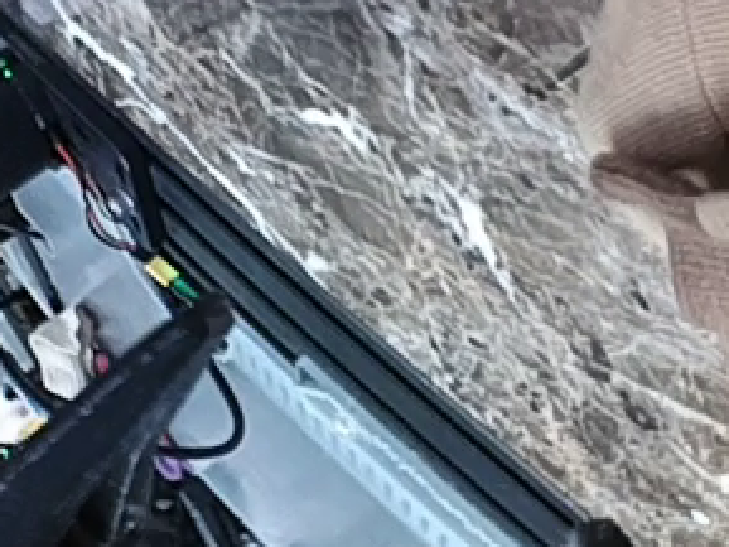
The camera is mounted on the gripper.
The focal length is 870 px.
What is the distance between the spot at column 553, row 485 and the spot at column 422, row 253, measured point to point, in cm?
8.2
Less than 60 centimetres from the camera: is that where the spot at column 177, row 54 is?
yes
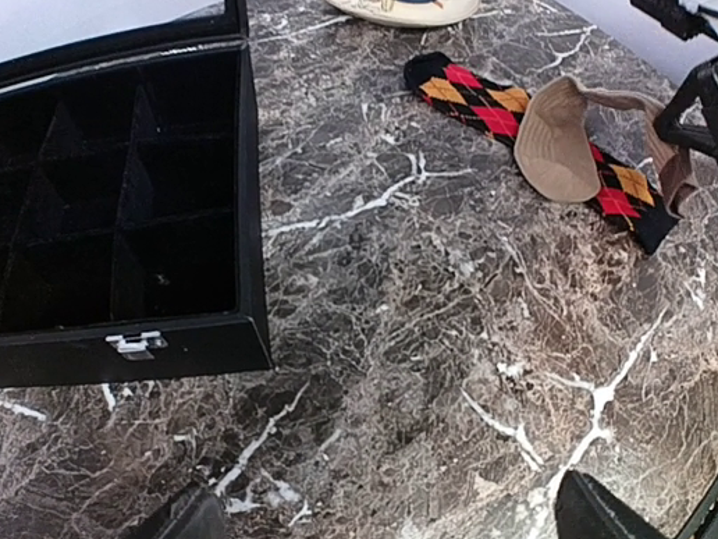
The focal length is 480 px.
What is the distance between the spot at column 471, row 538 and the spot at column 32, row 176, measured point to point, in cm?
39.1
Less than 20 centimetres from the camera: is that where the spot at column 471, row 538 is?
no
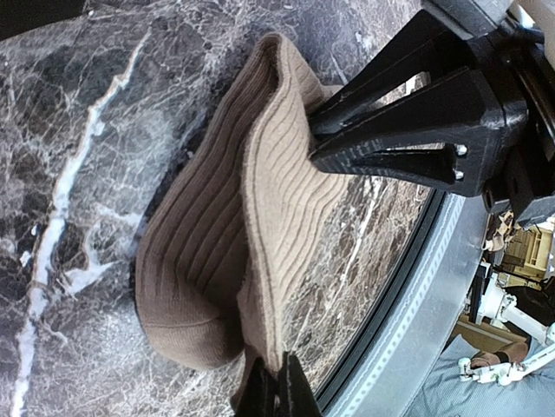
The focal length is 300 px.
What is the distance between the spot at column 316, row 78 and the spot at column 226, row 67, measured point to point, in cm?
4.5
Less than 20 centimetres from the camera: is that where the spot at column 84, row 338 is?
yes
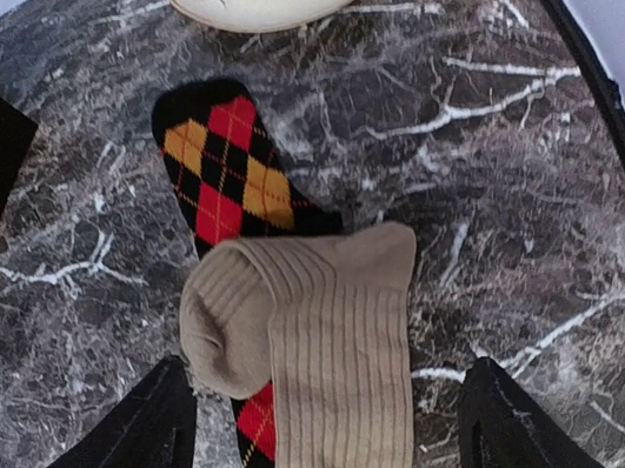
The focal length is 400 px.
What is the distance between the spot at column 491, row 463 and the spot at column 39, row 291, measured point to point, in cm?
32.1
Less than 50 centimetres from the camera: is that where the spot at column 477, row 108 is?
yes
